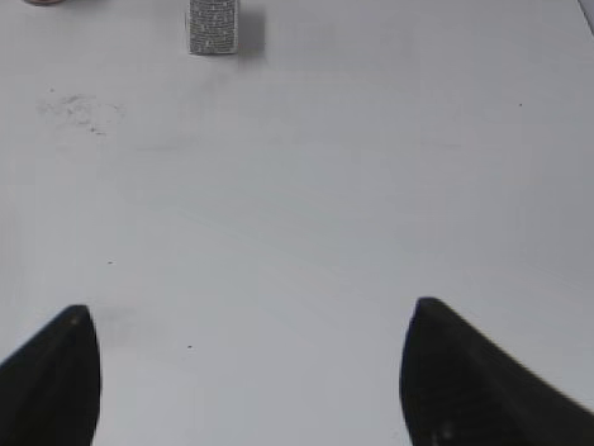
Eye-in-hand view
Prompt: depth check: the tabletop at pixel (360, 195) beyond the point at (561, 1)? (Y/N)
Response: N

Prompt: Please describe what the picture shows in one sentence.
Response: The picture shows a mostly bare, pale surface with a few dark marks, two blurred dark gripper fingers at the bottom, and a grey speckled object partly visible at the top edge.

Prompt: Along the viewing direction, how far away is the point at pixel (214, 0)? Tell me briefly.
Response: 47.8 centimeters from the camera.

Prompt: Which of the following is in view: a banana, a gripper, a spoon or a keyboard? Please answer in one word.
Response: Gripper

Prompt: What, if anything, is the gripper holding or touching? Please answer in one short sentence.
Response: The gripper does not appear to be holding anything.

Prompt: What is the distance between the point at (185, 205) and the tabletop at pixel (360, 195), measured point to point? Tell me briefly.
Response: Straight line: 11.6 centimeters.

Prompt: Say which is more distant from the camera: the point at (137, 273) or the point at (143, 105). Answer in a sentence.
Response: The point at (143, 105) is further away.

